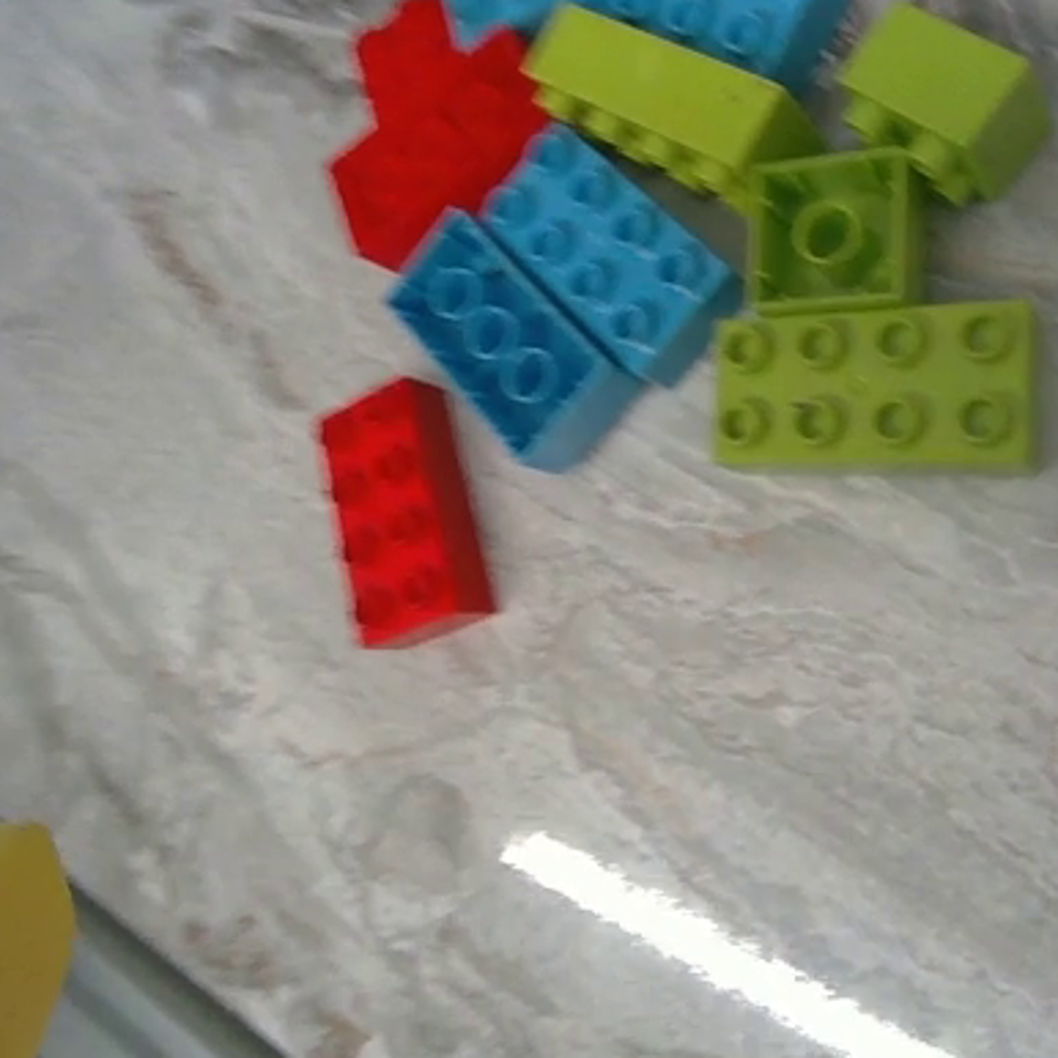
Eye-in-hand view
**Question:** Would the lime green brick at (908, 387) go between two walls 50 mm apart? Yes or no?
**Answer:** Yes.

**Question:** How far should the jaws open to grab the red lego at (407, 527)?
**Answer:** Roughly 34 mm.

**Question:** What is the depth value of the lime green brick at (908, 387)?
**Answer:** Roughly 210 mm.

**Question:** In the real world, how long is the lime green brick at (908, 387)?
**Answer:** Roughly 63 mm.

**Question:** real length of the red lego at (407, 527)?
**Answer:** Roughly 64 mm.

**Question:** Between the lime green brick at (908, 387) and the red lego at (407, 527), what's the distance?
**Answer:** Roughly 125 mm.

